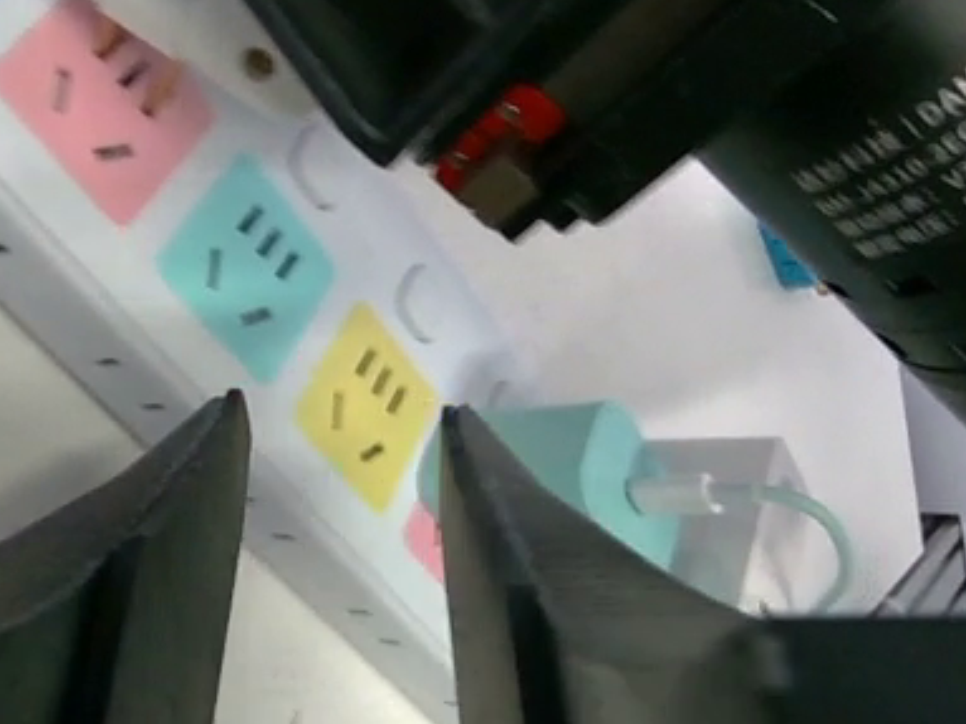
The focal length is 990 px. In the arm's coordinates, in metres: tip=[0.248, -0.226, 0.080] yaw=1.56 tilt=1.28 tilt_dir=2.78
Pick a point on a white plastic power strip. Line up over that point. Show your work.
White plastic power strip: pixel (195, 248)
Going straight down, the gripper lands at: (83, 449)
Offset right in the image ≈ 0.003 m
Offset up in the image ≈ 0.036 m
Image right, in the arm's axes = (cos(yaw), sin(yaw)) = (cos(1.56), sin(1.56)) = (0.011, 1.000)
Image up, in the arm's axes = (-sin(yaw), cos(yaw)) = (-1.000, 0.011)
Move = offset right * image right + offset up * image up = 0.003 * (0.011, 1.000) + 0.036 * (-1.000, 0.011) = (-0.036, 0.003) m
Target = tip + move = (0.248, -0.226) + (-0.036, 0.003) = (0.212, -0.223) m
Length of the move = sqrt((-0.036)^2 + 0.003^2) = 0.036 m
Lined up already (within 0.02 m)? 0.036 >= 0.02, so no
